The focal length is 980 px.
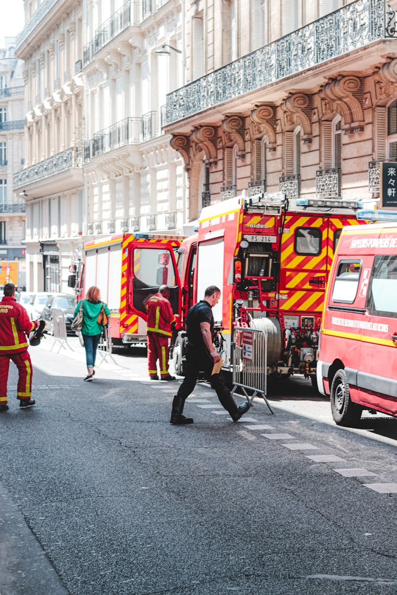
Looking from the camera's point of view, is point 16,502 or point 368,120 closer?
point 16,502

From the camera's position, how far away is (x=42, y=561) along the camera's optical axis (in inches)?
226

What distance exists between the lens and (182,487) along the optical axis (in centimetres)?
772

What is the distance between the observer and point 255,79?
25.1 metres

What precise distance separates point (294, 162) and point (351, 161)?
11.4ft

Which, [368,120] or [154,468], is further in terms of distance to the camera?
[368,120]

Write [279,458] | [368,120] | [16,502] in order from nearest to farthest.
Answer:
1. [16,502]
2. [279,458]
3. [368,120]

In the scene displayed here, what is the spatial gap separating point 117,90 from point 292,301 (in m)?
28.4

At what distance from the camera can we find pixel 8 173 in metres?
77.9

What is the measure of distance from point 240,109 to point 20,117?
53.6 metres

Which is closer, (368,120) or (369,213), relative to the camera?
(369,213)

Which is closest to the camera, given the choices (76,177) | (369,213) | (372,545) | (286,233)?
(372,545)

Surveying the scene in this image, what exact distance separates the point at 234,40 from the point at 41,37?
29894 millimetres

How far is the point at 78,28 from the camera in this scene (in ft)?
157

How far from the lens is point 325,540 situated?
6.20 m

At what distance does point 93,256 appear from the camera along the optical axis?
2480 centimetres

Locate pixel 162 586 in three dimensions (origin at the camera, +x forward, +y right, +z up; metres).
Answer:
(5.27, -0.19, -1.55)

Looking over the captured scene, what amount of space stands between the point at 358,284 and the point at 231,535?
5.07m

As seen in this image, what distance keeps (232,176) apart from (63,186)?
936 inches

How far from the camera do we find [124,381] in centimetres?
1638

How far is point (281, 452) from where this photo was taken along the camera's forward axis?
30.7 ft

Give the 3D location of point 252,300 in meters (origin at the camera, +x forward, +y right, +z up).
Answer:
(14.41, 0.79, -0.05)

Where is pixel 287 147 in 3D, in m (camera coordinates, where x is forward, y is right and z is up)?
(25.33, 2.29, 3.88)
